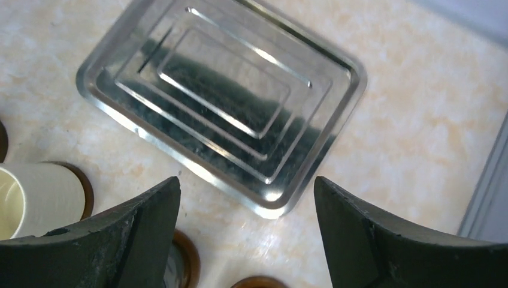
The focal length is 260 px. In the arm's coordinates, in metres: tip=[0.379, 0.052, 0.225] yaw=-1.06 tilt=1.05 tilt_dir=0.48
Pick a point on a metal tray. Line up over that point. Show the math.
Metal tray: at (228, 86)
Where the gripper would land: (242, 187)
Error right in the picture: about -0.022 m
Error up in the picture: about 0.142 m
Picture right, in the arm's axes = (cos(yaw), sin(yaw)) = (cos(-1.06), sin(-1.06)) = (0.489, -0.872)
Picture up, in the arm's axes = (-sin(yaw), cos(yaw)) = (0.872, 0.489)
Move = error right * picture right + error up * picture up = -0.022 * (0.489, -0.872) + 0.142 * (0.872, 0.489) = (0.113, 0.089) m
New position = tip + move = (0.379, 0.052) + (0.113, 0.089) = (0.492, 0.141) m
Length of the move = sqrt(0.113^2 + 0.089^2) = 0.144 m
Lined up to begin with (within 0.02 m)? 0.144 >= 0.02, so no
